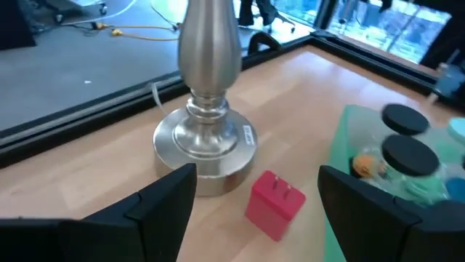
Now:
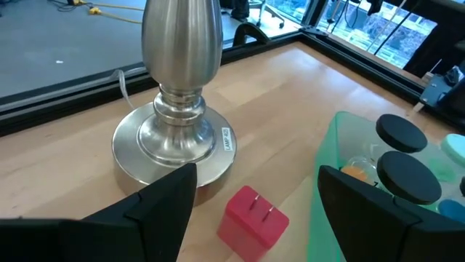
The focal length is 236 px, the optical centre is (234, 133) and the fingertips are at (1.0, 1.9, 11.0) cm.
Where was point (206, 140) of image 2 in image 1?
[231, 136]
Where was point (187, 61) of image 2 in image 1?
[213, 68]
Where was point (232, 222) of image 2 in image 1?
[259, 201]
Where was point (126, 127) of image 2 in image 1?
[164, 128]
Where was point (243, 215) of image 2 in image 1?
[267, 194]
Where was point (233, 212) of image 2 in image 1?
[259, 192]
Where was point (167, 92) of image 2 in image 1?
[197, 95]
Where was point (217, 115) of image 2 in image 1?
[239, 115]
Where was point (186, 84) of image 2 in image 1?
[213, 88]
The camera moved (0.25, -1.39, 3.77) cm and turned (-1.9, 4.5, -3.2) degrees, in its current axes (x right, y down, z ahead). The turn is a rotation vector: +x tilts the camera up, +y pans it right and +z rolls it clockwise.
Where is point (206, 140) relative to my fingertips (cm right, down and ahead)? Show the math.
Same point in image 1: (231, 136)
Lens distortion: small, but the shift is too small to rely on once the turn is undone
Estimated depth ≈ 23.6 cm
Right of the camera = (x - centre x) * depth / focal length = (206 - 234) * 23.6 / 236 = -2.8 cm
Down from the camera = (y - centre y) * depth / focal length = (140 - 133) * 23.6 / 236 = 0.7 cm
Offset = (right, down, depth) - fingertips = (-2.8, 0.7, 23.6) - (1.0, 1.9, 11.0) = (-3.8, -1.2, 12.6) cm
Would closing now pinch that exact spot? no
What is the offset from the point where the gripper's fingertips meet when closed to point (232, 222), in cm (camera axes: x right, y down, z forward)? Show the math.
Same point in image 1: (259, 201)
Lens distortion: small
With the camera's turn undone = (259, 201) rotated by (1.9, -4.5, 3.2) degrees = (237, 193)
Shift in y = 193 - 222 = -29 px
Pixels from centre = 193 - 133 = 60 px
Depth = (focal length * move down - pixels from centre * move ahead) / shift = (236 * (-1.39) - 60 * 3.77) / (-29) = (-328.04 - 226.2) / (-29) = -554.24 / (-29) = 19.1 cm
Right of the camera = (x - centre x) * depth / focal length = (232 - 234) * 19.1 / 236 = -0.2 cm
Down from the camera = (y - centre y) * depth / focal length = (222 - 133) * 19.1 / 236 = 7.2 cm
Offset = (right, down, depth) - fingertips = (-0.2, 7.2, 19.1) - (1.0, 1.9, 11.0) = (-1.2, 5.3, 8.1) cm
Would closing now pinch that exact spot? no
